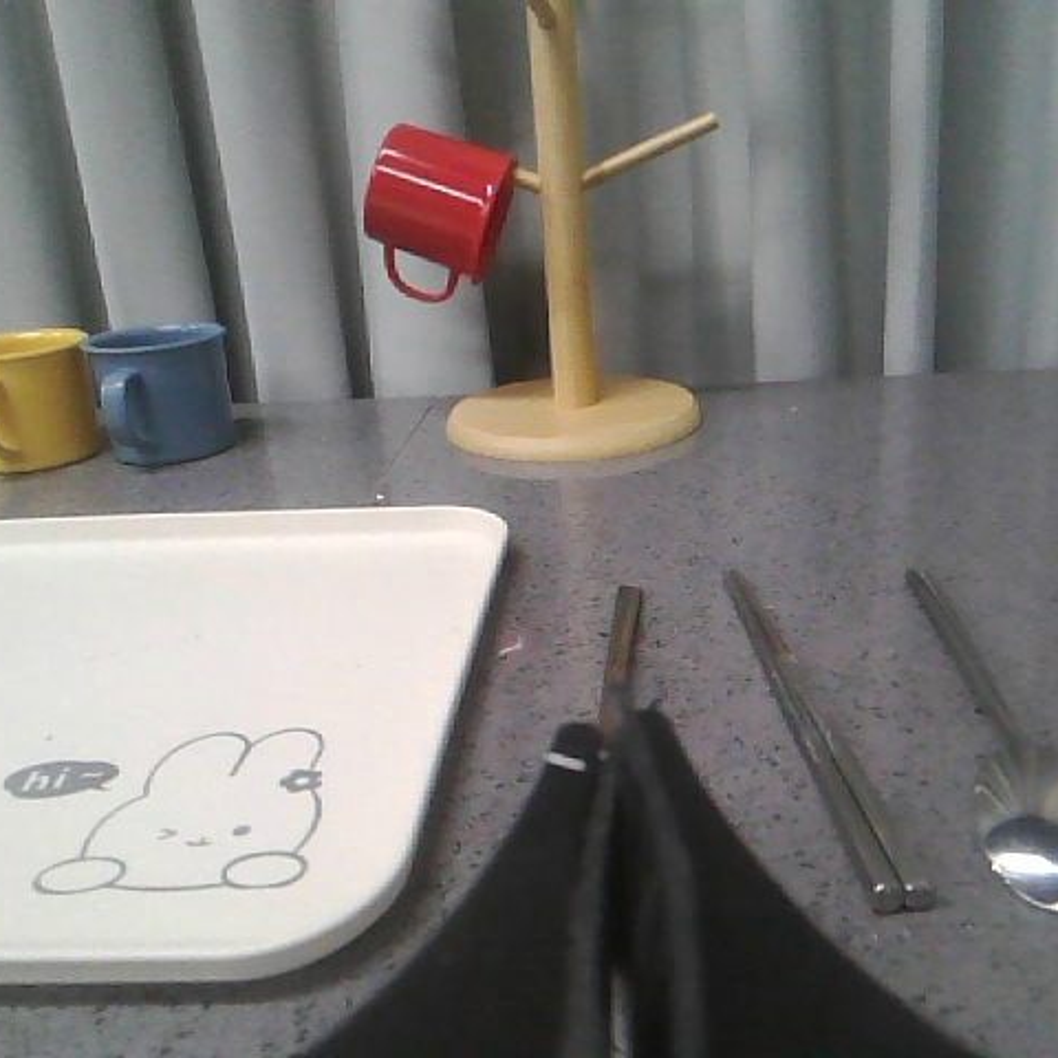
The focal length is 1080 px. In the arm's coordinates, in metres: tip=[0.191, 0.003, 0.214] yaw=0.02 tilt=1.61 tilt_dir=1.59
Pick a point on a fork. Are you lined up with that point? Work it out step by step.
Fork: pixel (620, 640)
Spot straight below the gripper: below the image
Gap right in the image ~ -0.003 m
Gap up in the image ~ 0.241 m
Image right, in the arm's axes = (cos(yaw), sin(yaw)) = (cos(0.02), sin(0.02)) = (1.000, 0.020)
Image up, in the arm's axes = (-sin(yaw), cos(yaw)) = (-0.020, 1.000)
Move = gap right * image right + gap up * image up = -0.003 * (1.000, 0.020) + 0.241 * (-0.020, 1.000) = (-0.008, 0.241) m
Target = tip + move = (0.191, 0.003) + (-0.008, 0.241) = (0.183, 0.244) m
Distance to move = sqrt((-0.008)**2 + 0.241**2) = 0.241 m
Lined up (within 0.02 m)? 0.241 >= 0.02, so no
